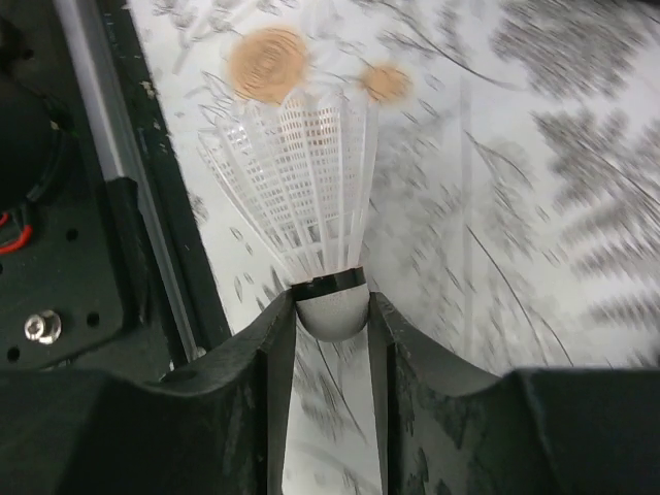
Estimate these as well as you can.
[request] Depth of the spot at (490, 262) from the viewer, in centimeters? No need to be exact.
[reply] 16cm
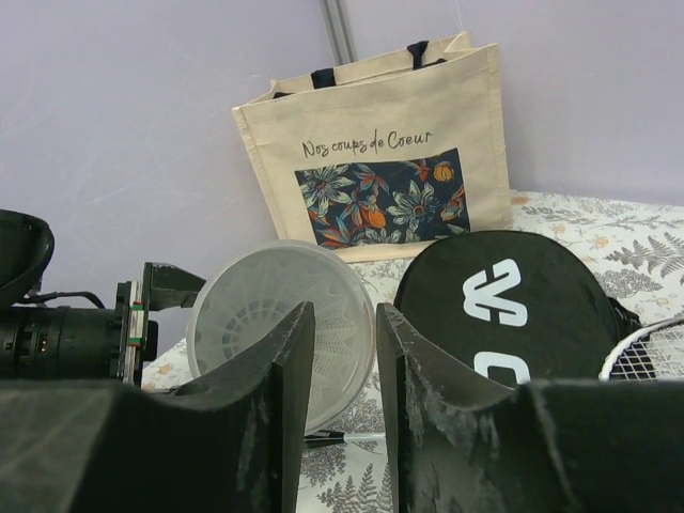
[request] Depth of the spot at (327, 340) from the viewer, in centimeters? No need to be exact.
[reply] 16cm
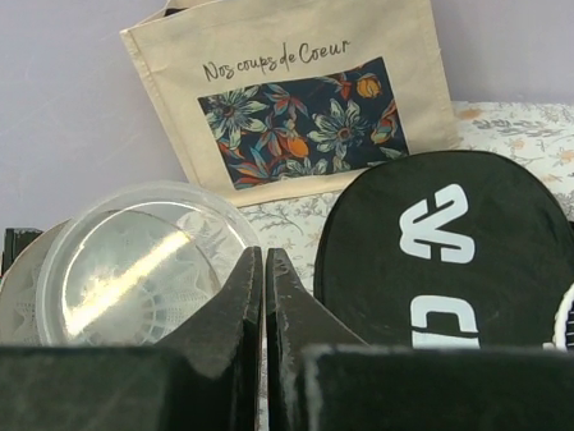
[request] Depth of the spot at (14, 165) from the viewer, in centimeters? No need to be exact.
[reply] 58cm
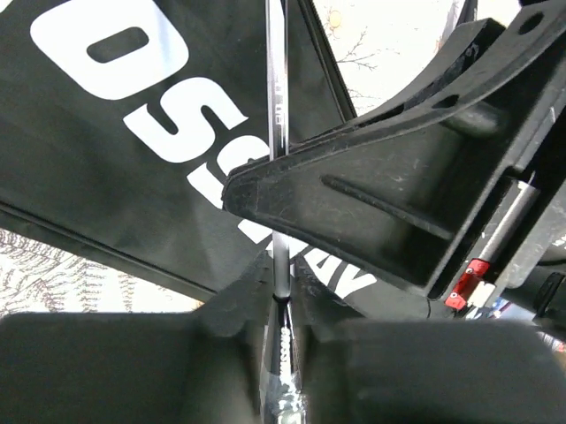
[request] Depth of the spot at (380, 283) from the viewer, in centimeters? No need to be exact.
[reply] 34cm
